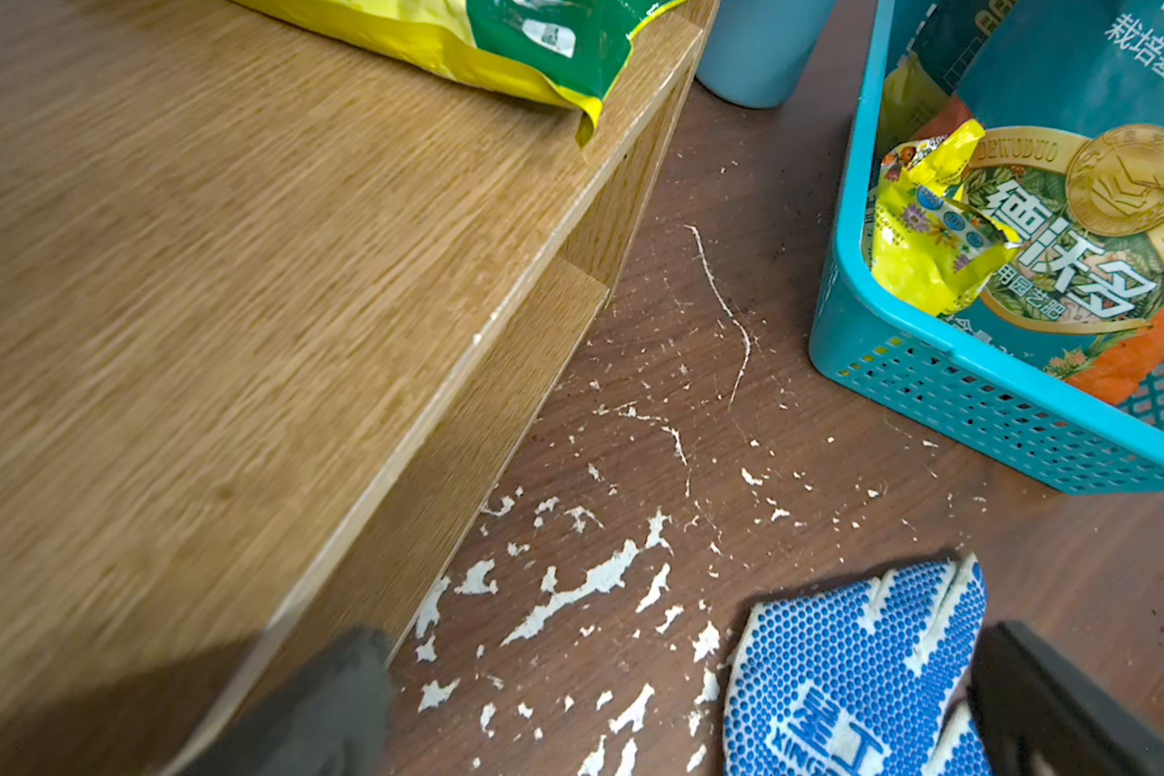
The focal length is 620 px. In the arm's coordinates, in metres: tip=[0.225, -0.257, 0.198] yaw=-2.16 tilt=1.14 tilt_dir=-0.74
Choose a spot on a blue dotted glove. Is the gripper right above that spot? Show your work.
Blue dotted glove: pixel (855, 766)
Where the gripper would land: (519, 742)
Offset right in the image ≈ 0.140 m
Offset up in the image ≈ -0.006 m
Image right, in the arm's axes = (cos(yaw), sin(yaw)) = (cos(-2.16), sin(-2.16)) = (-0.556, -0.831)
Image up, in the arm's axes = (-sin(yaw), cos(yaw)) = (0.831, -0.556)
Move = offset right × image right + offset up × image up = 0.140 × (-0.556, -0.831) + (-0.006) × (0.831, -0.556) = (-0.083, -0.113) m
Goal = tip + move = (0.225, -0.257) + (-0.083, -0.113) = (0.142, -0.370) m
Length of the move = √((-0.083)² + (-0.113)²) = 0.140 m
Lined up (within 0.02 m)? 0.140 ≥ 0.02, so no
